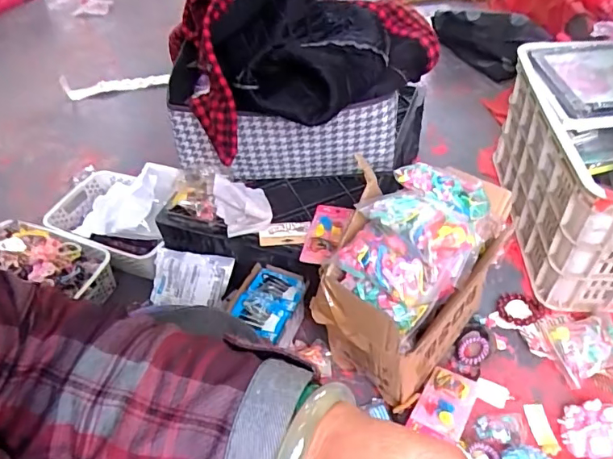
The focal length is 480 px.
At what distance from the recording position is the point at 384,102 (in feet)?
2.631

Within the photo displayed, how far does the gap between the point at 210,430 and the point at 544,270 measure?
821mm

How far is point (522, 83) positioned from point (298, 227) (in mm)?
595

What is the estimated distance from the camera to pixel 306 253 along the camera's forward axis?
2.691 feet

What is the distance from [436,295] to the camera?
25.70 inches

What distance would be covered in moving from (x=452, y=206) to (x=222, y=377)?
19.61 inches

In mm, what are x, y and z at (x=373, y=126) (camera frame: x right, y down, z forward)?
(117, -181, 831)

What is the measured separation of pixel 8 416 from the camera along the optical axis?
0.947 ft

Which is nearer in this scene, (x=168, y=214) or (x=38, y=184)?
(x=168, y=214)

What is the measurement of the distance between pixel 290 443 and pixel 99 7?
274.8 centimetres

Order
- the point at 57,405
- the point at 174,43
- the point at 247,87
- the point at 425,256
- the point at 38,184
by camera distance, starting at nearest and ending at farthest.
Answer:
the point at 57,405 < the point at 425,256 < the point at 247,87 < the point at 174,43 < the point at 38,184

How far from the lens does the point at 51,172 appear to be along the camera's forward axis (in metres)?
1.351

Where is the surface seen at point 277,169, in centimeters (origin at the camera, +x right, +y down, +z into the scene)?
(-5.6, -11.6, 92.6)

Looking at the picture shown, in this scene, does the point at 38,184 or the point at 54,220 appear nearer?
the point at 54,220

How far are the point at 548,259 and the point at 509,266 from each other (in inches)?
4.45

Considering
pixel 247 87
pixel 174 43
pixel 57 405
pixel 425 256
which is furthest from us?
pixel 174 43

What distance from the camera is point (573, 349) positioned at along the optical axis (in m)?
0.816

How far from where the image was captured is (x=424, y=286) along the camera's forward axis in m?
0.639

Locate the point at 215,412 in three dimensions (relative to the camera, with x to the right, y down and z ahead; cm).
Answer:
(-5.0, 10.1, 27.1)

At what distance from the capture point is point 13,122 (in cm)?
167.7

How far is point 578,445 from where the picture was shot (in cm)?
73.4

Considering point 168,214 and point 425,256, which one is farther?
point 168,214

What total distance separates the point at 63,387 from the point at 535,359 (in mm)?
800
